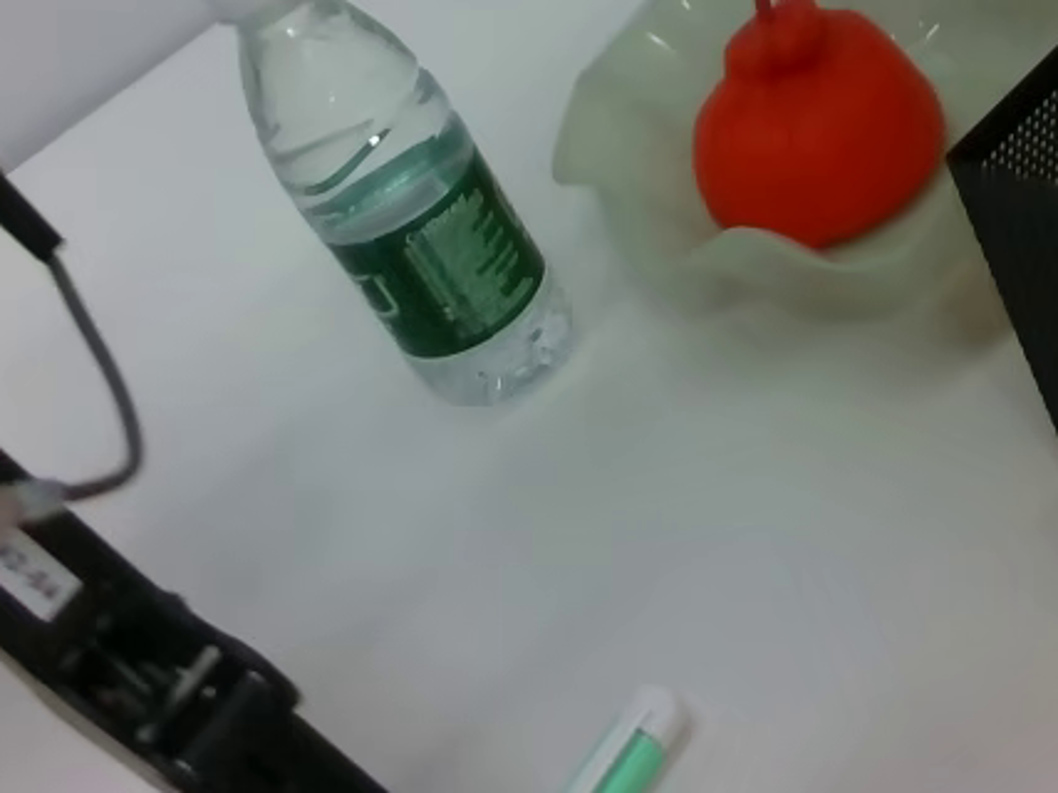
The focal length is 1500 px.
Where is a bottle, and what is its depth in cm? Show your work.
Position in the image: (367, 144)
Opposite edges: (301, 208), (449, 109)
Apparent span = sqrt((449 - 301)^2 + (208 - 109)^2) = 178 px
Real span ≈ 5.5 cm
Distance from the camera = focal length * real span / apparent span = 1500 * 5.5 / 178 = 46.3 cm
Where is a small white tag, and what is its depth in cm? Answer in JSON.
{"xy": [21, 566], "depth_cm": 32.4}
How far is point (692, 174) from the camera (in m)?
0.527
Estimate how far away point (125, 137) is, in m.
0.843
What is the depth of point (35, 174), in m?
0.853
